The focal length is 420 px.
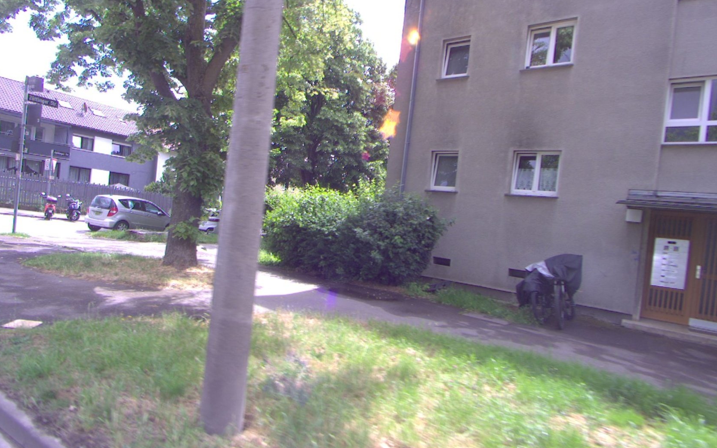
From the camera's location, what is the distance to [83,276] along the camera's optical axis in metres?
6.45

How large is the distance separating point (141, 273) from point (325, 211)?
442 cm

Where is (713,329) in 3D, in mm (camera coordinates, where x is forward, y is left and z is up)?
(8215, -6638, -1907)

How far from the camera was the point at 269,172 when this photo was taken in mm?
2517

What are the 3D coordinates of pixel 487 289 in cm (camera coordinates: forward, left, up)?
(1011, -302, -150)

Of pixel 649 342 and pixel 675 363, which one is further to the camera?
pixel 649 342

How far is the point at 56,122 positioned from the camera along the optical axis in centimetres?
3218

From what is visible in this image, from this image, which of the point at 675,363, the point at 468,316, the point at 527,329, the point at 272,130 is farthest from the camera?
the point at 468,316

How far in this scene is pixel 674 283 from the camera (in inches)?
346

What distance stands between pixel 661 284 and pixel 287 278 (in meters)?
7.67

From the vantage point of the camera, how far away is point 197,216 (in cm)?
791

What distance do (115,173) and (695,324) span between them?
40.6m

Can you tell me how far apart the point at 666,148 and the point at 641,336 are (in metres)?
3.49

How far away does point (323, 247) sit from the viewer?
9587 millimetres

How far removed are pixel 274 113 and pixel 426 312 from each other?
5415mm

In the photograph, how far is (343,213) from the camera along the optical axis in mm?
10038

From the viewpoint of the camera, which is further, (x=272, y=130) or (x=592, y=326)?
(x=592, y=326)

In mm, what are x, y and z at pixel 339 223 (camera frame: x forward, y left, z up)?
(9487, 437, 12)

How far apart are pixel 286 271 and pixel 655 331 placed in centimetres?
779

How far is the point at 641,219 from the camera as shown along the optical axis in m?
8.39

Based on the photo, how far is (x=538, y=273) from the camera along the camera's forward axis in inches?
305

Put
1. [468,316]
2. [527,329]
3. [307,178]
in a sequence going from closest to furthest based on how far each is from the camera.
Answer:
[527,329], [468,316], [307,178]

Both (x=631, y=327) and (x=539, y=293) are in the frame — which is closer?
(x=539, y=293)
